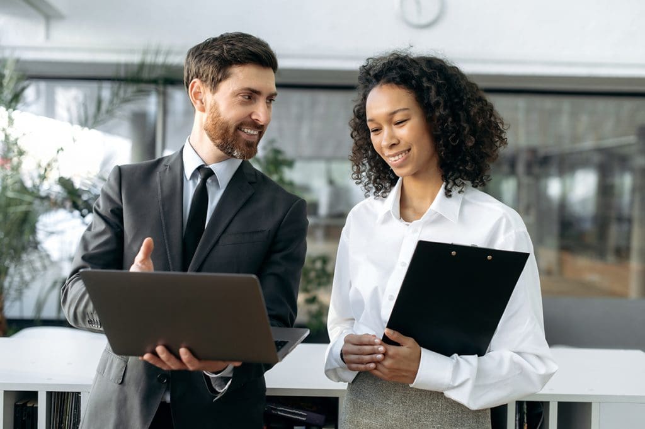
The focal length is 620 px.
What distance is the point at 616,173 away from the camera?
551 cm

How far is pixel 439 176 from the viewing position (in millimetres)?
1658

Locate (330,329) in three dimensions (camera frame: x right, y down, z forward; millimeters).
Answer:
(22, 317, 1716)

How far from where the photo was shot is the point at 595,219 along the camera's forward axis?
218 inches

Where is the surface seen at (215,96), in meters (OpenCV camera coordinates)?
(-0.30, -0.33, 1.74)

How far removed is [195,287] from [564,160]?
4.94 meters

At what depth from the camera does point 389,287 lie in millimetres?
1565

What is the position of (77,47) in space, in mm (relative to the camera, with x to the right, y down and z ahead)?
(-1683, -1145, 4285)

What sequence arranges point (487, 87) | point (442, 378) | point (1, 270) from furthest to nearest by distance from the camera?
1. point (487, 87)
2. point (1, 270)
3. point (442, 378)

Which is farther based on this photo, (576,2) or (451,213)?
(576,2)

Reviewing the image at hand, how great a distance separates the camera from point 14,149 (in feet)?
13.5

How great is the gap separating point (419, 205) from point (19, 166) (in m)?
3.30

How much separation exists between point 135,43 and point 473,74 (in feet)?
7.79

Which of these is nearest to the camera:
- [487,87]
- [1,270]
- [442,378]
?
[442,378]

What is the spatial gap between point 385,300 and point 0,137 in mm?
3485

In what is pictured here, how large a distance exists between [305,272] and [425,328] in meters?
3.73

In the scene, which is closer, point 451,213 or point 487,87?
point 451,213

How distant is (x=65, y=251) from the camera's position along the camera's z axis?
515 centimetres

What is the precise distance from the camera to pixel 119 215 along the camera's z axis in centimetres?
169

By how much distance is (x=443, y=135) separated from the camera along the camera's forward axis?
1.59 metres

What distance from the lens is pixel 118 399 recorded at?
1604 mm

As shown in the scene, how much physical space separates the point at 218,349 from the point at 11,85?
133 inches

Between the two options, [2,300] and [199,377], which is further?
[2,300]
